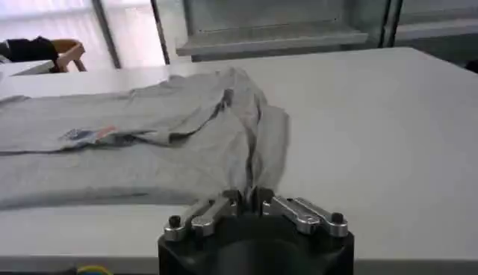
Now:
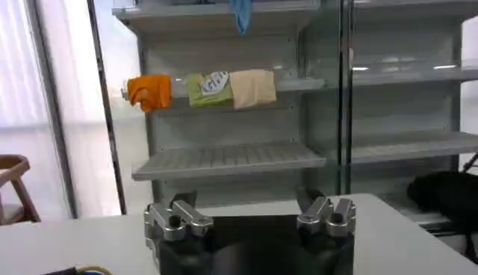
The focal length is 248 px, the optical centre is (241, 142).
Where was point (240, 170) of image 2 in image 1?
[278, 44]
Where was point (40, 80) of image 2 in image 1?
out of view
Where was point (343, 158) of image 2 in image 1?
[388, 30]
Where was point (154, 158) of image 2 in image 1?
[193, 37]
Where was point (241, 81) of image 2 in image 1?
out of view
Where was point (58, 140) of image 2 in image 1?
[102, 25]
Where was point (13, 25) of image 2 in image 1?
out of view
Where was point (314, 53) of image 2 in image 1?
out of view
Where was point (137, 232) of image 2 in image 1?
[192, 71]
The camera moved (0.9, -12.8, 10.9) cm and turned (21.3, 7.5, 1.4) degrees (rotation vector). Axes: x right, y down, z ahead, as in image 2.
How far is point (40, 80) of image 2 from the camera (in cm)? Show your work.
In image 1: out of view, so can't triangulate
Depth by eye ~ 161.9 cm
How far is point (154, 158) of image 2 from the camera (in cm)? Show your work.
In image 1: (193, 37)
Lens distortion: small
With the camera's turn undone = (193, 37) rotated by (-21.3, -7.5, -1.4) degrees = (162, 135)
Shift in y = 135 - 158 = -23 px
Pixels from centre = 135 - 142 = -7 px
Depth = (focal length * move down - pixels from centre * move ahead) / shift = (248 * (-12.8) - (-7) * 10.9) / (-23) = (-3174.4 - (-76.3)) / (-23) = -3098.1 / (-23) = 134.7 cm
